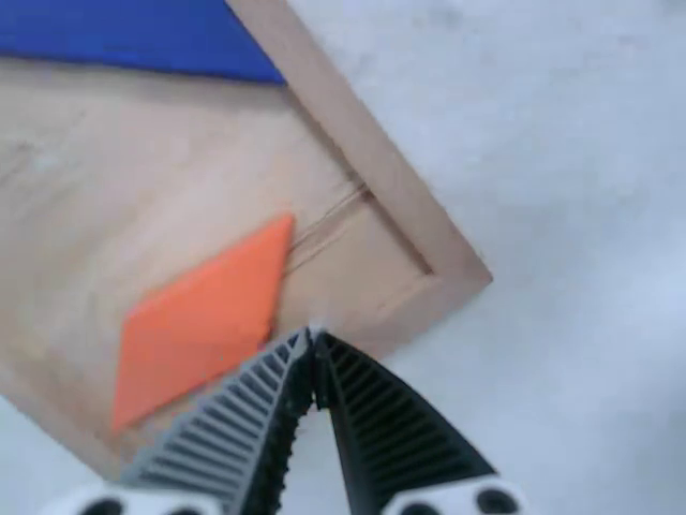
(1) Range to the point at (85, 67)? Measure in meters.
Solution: Maybe 0.105 meters.
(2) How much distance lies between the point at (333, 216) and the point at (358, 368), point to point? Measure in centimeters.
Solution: Somewhere around 3.5 centimeters.
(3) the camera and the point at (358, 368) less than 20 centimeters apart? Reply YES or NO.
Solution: YES
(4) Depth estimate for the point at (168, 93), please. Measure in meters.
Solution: 0.106 meters, roughly.
